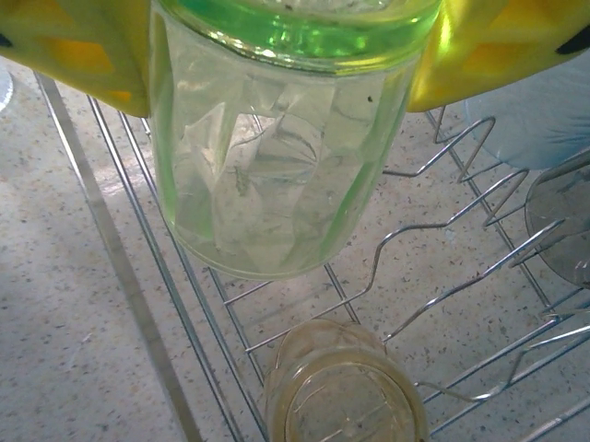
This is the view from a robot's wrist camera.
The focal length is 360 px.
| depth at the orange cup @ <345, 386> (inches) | 5.0 |
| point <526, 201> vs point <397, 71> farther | point <526, 201> |
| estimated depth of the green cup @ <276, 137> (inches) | 2.9 |
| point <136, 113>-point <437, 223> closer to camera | point <136, 113> |
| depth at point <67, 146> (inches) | 9.9 |
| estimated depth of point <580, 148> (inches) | 7.9 |
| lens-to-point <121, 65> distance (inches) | 2.6 |
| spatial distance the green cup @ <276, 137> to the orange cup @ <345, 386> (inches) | 3.8 |
